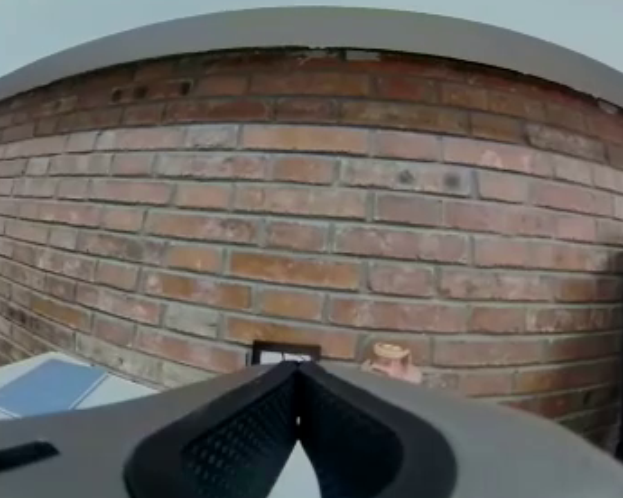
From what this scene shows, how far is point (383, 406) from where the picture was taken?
7.5 centimetres

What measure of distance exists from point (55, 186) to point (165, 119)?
35.1 cm

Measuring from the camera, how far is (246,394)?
0.269ft

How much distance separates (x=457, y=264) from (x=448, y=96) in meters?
0.31

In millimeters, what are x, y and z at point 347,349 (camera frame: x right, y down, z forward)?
(61, 168, 445)

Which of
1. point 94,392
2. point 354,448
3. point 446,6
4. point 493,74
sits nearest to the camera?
point 354,448

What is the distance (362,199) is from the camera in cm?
45.1

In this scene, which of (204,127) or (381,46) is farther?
(204,127)

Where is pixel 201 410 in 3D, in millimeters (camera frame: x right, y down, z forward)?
(-31, 46, 68)

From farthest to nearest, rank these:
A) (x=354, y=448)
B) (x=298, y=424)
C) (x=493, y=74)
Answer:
(x=493, y=74)
(x=298, y=424)
(x=354, y=448)

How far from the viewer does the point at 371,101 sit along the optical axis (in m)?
0.45

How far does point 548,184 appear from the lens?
0.42 metres

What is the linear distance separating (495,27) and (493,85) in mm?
147

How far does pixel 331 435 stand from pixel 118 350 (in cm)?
58.0

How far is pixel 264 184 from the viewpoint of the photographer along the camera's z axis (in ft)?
1.52

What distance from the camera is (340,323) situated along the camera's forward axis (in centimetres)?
44.7

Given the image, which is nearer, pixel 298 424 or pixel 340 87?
pixel 298 424

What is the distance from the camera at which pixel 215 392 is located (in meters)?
0.08

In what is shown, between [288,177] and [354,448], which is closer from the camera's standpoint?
[354,448]

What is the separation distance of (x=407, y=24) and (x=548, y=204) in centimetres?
41.0

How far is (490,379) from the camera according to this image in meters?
0.42

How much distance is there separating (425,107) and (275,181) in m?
0.31

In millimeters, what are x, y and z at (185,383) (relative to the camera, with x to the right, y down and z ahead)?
(-236, 258, 461)
